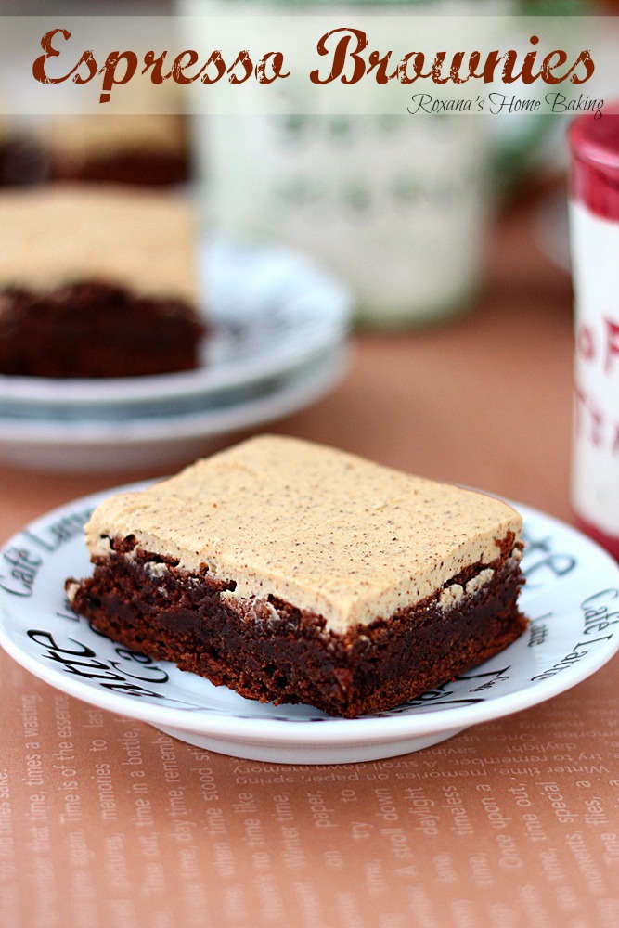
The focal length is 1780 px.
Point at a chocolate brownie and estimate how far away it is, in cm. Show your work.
Location: (304, 576)
Edges: (70, 580), (516, 591)
Apparent size = sqrt((516 - 70)^2 + (591 - 580)^2) = 446 px
True size ≈ 7.5 cm
Depth = focal length * true size / apparent size = 1780 * 7.5 / 446 = 29.9 cm
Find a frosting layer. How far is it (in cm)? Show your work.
Location: (309, 528)
Edges: (94, 513), (517, 535)
Apparent size = sqrt((517 - 94)^2 + (535 - 513)^2) = 424 px
True size ≈ 7.2 cm
Depth = focal length * true size / apparent size = 1780 * 7.2 / 424 = 30.2 cm
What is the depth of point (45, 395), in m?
0.379
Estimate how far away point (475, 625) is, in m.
0.301
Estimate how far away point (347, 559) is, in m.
0.287
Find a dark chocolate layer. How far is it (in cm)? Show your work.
Location: (298, 635)
Edges: (75, 609), (506, 646)
Apparent size = sqrt((506 - 75)^2 + (646 - 609)^2) = 433 px
True size ≈ 7.2 cm
Depth = focal length * true size / apparent size = 1780 * 7.2 / 433 = 29.6 cm
